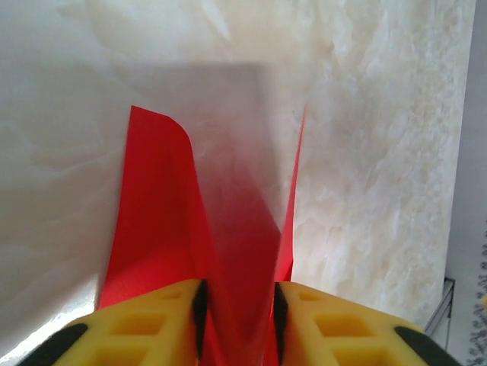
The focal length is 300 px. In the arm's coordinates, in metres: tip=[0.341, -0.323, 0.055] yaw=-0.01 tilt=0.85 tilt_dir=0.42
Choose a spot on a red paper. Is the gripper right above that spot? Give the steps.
Red paper: pixel (164, 245)
Spot straight below the gripper: (176, 263)
Offset right in the picture ~ -0.005 m
Offset up in the picture ~ 0.009 m
Picture right, in the arm's axes = (cos(yaw), sin(yaw)) = (cos(-0.01), sin(-0.01)) = (1.000, -0.010)
Picture up, in the arm's axes = (-sin(yaw), cos(yaw)) = (0.010, 1.000)
Move = offset right * picture right + offset up * picture up = -0.005 * (1.000, -0.010) + 0.009 * (0.010, 1.000) = (-0.005, 0.009) m
Goal = tip + move = (0.341, -0.323) + (-0.005, 0.009) = (0.336, -0.314) m
Distance to move = sqrt((-0.005)**2 + 0.009**2) = 0.010 m
Lined up (within 0.02 m)? 0.010 < 0.02, so yes
